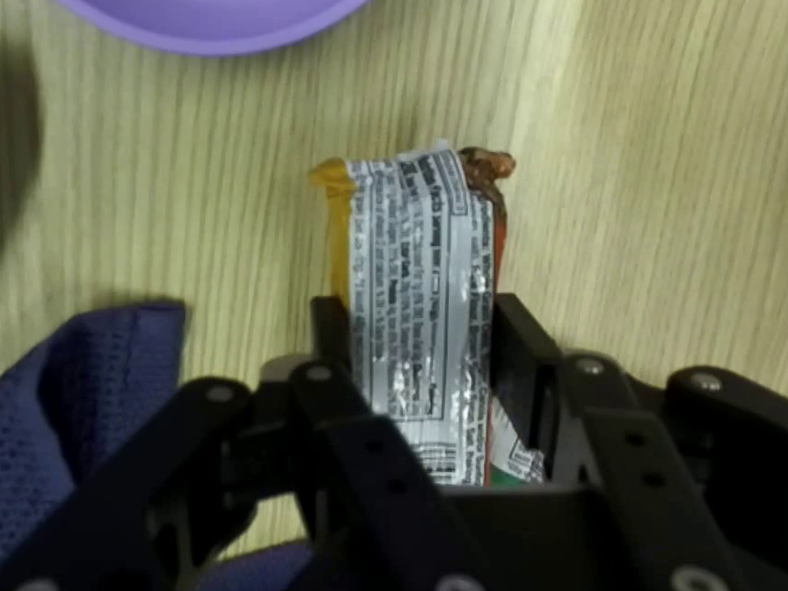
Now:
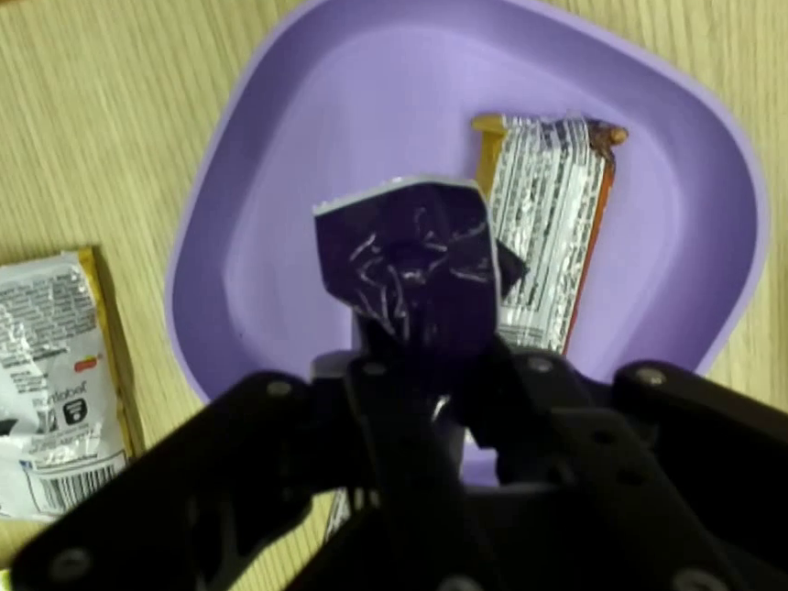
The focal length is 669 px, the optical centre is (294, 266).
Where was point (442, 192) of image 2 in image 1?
moved
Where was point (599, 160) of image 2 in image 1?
moved
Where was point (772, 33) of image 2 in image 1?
out of view
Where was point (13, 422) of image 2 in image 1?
out of view
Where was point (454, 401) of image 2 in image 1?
moved
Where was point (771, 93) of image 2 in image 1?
out of view
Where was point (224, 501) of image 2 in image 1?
on the gripper
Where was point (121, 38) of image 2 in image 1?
out of view
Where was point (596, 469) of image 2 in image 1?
on the gripper
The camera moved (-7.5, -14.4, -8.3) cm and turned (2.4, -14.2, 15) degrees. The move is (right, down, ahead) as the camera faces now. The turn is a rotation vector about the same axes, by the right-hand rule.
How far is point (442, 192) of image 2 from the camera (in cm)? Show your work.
Match in image 1: it moved, so can't triangulate
Depth by eye ≈ 13.8 cm
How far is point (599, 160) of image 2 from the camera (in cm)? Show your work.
Match in image 1: it moved, so can't triangulate
Depth by eye ≈ 21.5 cm
